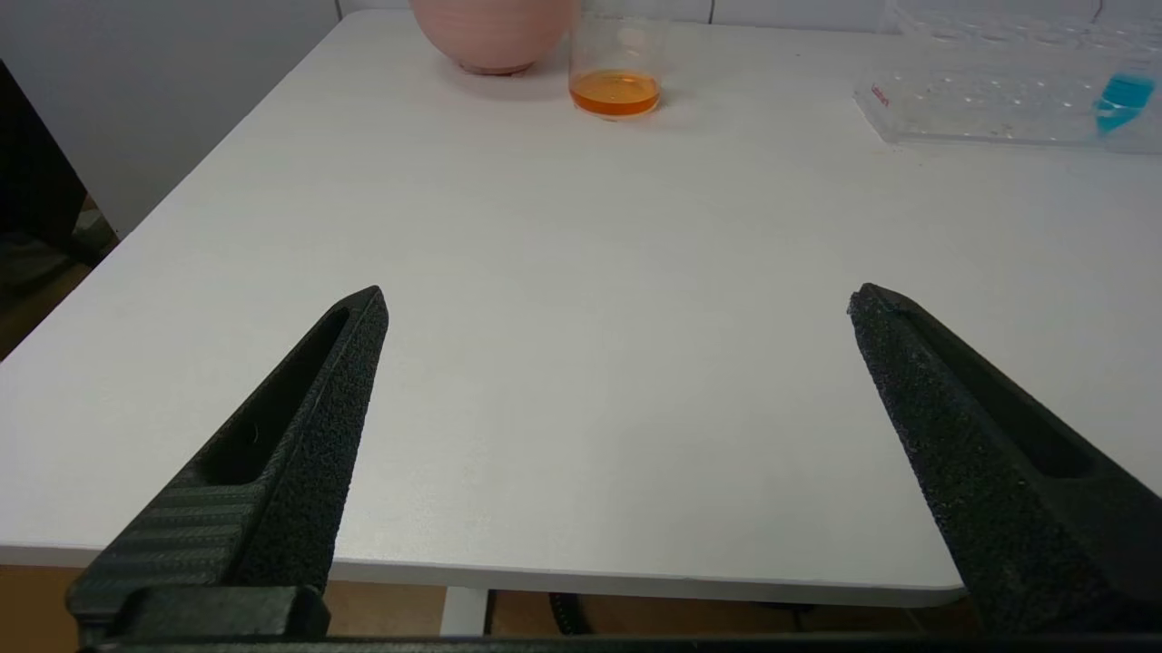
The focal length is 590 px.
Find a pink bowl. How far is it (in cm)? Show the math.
Pixel: (494, 34)
Edge pixels: (428, 37), (560, 37)
Apparent size = 560 - 428 = 132 px
True size ≈ 10.9 cm
Distance = focal length * true size / apparent size = 590 * 10.9 / 132 = 48.7 cm
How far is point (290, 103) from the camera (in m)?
0.461
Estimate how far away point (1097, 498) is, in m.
0.070
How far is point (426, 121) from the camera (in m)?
0.445
